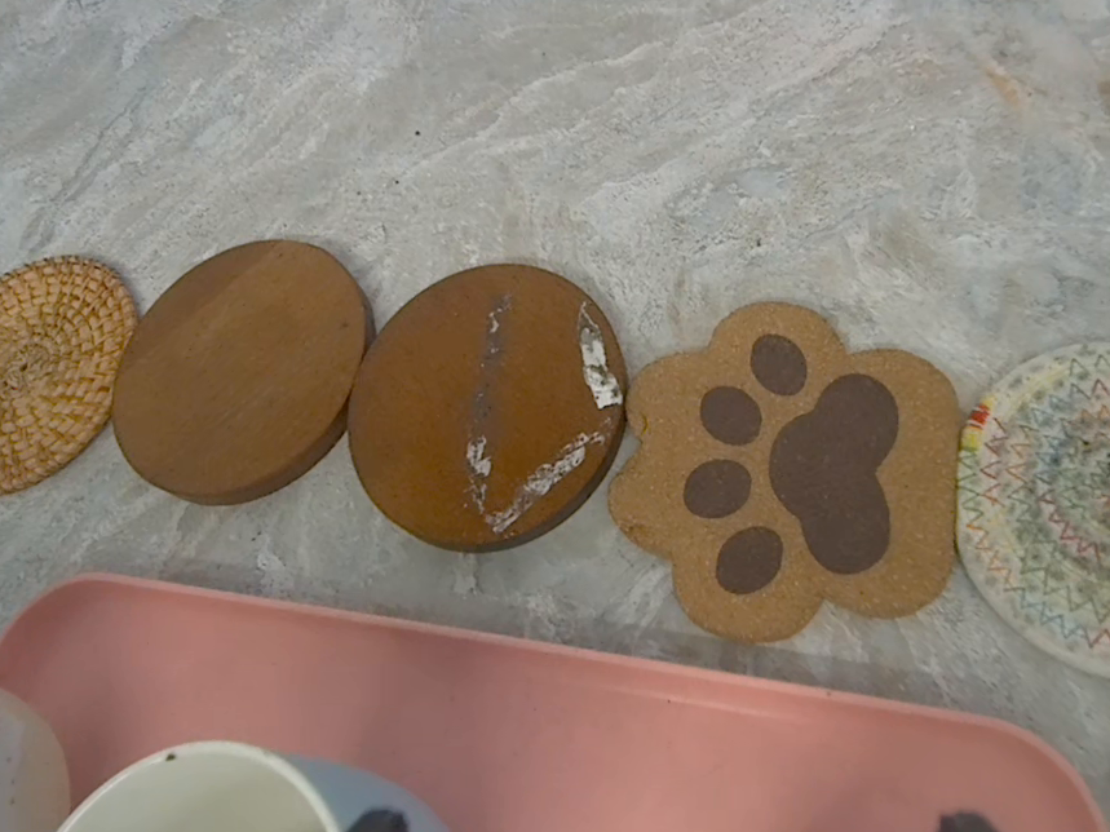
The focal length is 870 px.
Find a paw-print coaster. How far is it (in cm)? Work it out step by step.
Pixel: (790, 479)
Endpoints: (775, 640), (791, 306)
Size in pixels = sqrt((791 - 775)^2 + (640 - 306)^2) = 334 px
Physical size: about 11.9 cm
Distance from the camera = focal length * physical size / size in pixels = 870 * 11.9 / 334 = 31.0 cm
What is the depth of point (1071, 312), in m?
0.331
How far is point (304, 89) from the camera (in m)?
0.441
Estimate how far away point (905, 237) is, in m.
0.355
